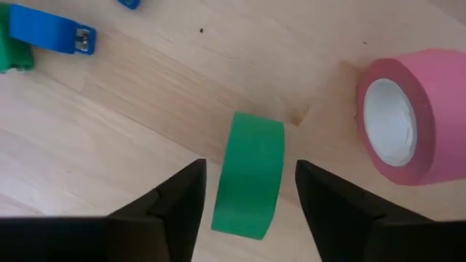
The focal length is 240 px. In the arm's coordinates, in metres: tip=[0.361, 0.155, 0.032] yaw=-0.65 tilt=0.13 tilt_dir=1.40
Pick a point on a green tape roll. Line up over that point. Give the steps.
Green tape roll: at (250, 175)
Going straight down, the gripper lands at: (254, 171)
Error right in the image: about -0.002 m
Error up in the image: about 0.005 m
Image right, in the arm's axes = (cos(yaw), sin(yaw)) = (cos(-0.65), sin(-0.65)) = (0.796, -0.605)
Image up, in the arm's axes = (-sin(yaw), cos(yaw)) = (0.605, 0.796)
Move = error right * image right + error up * image up = -0.002 * (0.796, -0.605) + 0.005 * (0.605, 0.796) = (0.001, 0.005) m
Target = tip + move = (0.361, 0.155) + (0.001, 0.005) = (0.362, 0.160) m
Length of the move = sqrt(0.001^2 + 0.005^2) = 0.005 m
Lined up to begin with (within 0.02 m)? 0.005 < 0.02, so yes
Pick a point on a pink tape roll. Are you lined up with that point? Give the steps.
Pink tape roll: at (400, 119)
Going straight down, the gripper lands at: (254, 171)
Error right in the image: about 0.062 m
Error up in the image: about 0.024 m
Image right, in the arm's axes = (cos(yaw), sin(yaw)) = (cos(-0.65), sin(-0.65)) = (0.796, -0.605)
Image up, in the arm's axes = (-sin(yaw), cos(yaw)) = (0.605, 0.796)
Move = error right * image right + error up * image up = 0.062 * (0.796, -0.605) + 0.024 * (0.605, 0.796) = (0.064, -0.018) m
Target = tip + move = (0.361, 0.155) + (0.064, -0.018) = (0.425, 0.137) m
Length of the move = sqrt(0.064^2 + (-0.018)^2) = 0.066 m
Lined up (within 0.02 m)? 0.066 >= 0.02, so no
